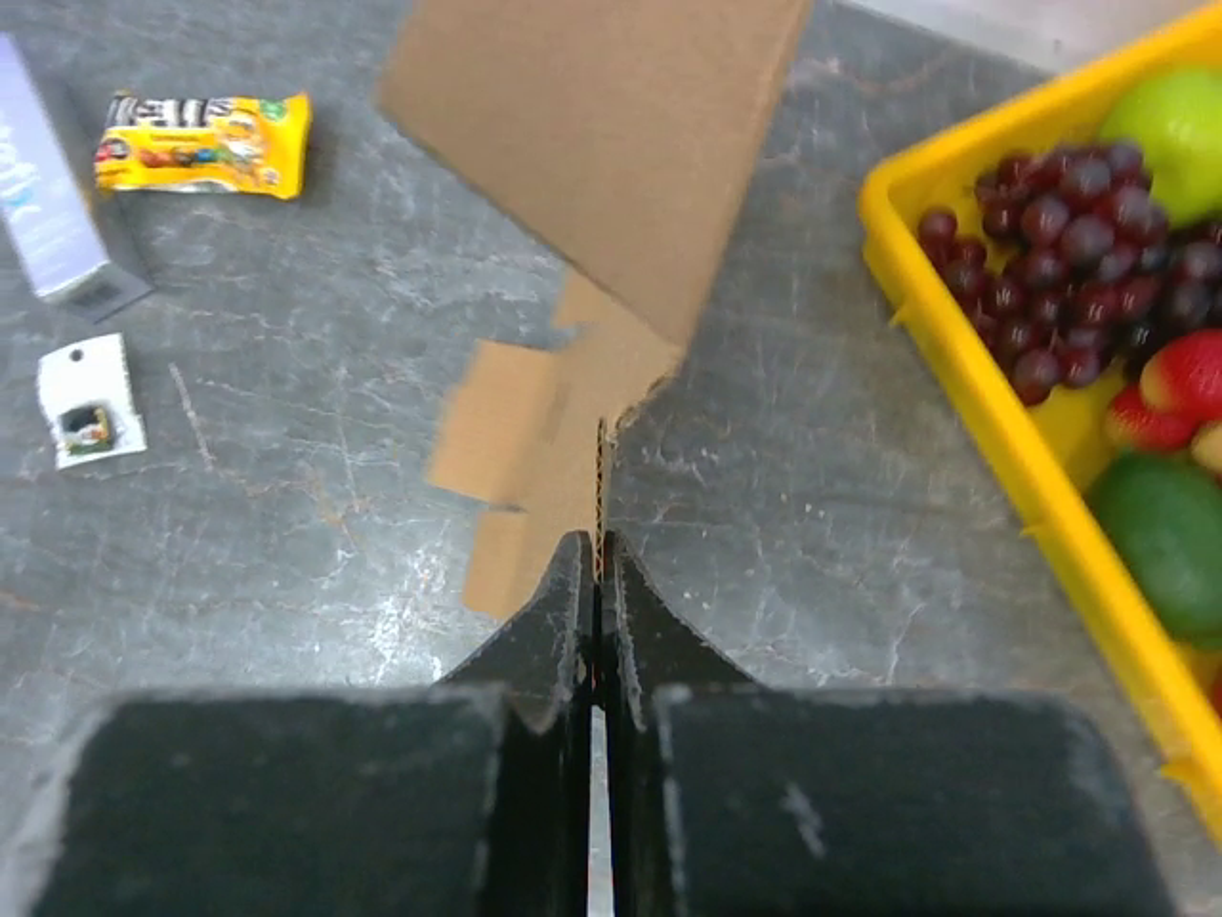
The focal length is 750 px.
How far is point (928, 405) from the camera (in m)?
0.394
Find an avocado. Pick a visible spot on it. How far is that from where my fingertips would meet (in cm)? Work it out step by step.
Where the fingertips would meet: pixel (596, 551), depth ≈ 14.9 cm
Avocado: pixel (1156, 505), depth ≈ 32.3 cm
Forward = object depth - fingertip depth = 32.3 - 14.9 = 17.4 cm
Right of the fingertips ≈ 24.2 cm
Down from the fingertips ≈ 0.2 cm
Straight-line distance = √(forward² + right² + down²) = √(17.4² + 24.2² + 0.2²) = 29.8 cm
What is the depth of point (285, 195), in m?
0.420
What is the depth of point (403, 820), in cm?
3.5
